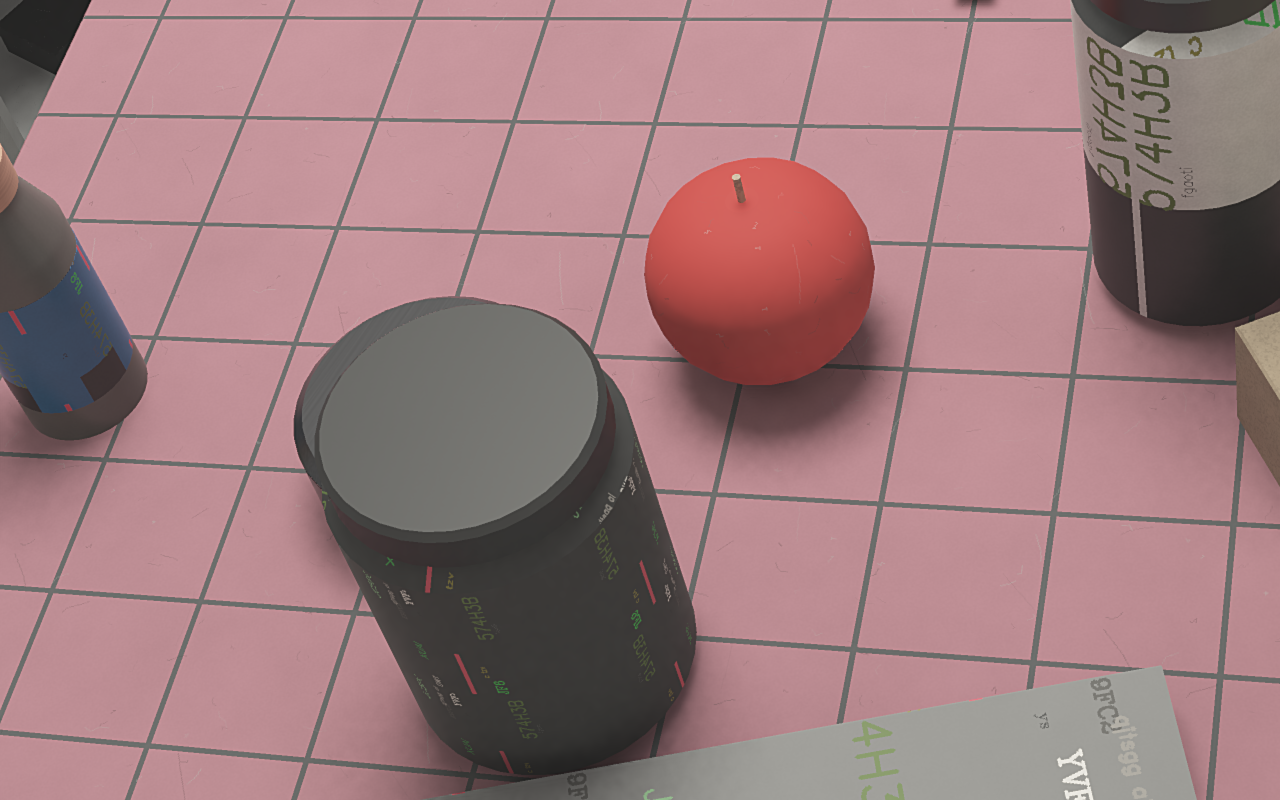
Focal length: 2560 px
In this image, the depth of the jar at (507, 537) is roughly 0.647 metres.
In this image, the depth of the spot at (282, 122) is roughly 0.928 metres.
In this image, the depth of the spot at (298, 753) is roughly 0.756 metres.
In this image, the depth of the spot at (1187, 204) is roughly 0.739 metres.
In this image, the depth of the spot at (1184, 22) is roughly 0.686 metres.
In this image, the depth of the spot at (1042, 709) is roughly 0.693 metres.
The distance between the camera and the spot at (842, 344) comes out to 0.783 metres.
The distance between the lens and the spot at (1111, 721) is 0.686 metres.
